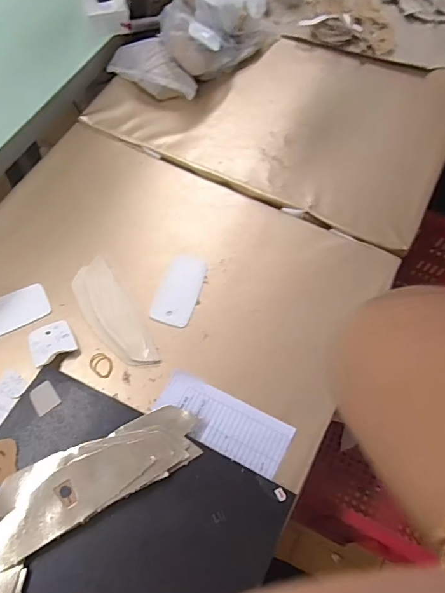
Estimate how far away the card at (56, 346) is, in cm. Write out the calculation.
Edge pixels: (29, 352), (73, 333)
Actual size ≈ 5.7 cm
Apparent size = √((73 − 29)² + (352 − 333)²) = 48 px
Focal length ≈ 440 px
Distance = focal length × actual size / apparent size = 440 × 5.7 / 48 = 52.2 cm
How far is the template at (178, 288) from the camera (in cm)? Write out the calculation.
Edge pixels: (194, 257), (164, 325)
Actual size ≈ 9.6 cm
Apparent size = √((194 − 164)² + (325 − 257)²) = 74 px
Distance = focal length × actual size / apparent size = 440 × 9.6 / 74 = 57.1 cm
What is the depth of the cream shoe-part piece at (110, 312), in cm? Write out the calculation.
Edge pixels: (83, 266), (149, 365)
Actual size ≈ 14.9 cm
Apparent size = √((149 − 83)² + (365 − 266)²) = 119 px
Distance = focal length × actual size / apparent size = 440 × 14.9 / 119 = 55.1 cm
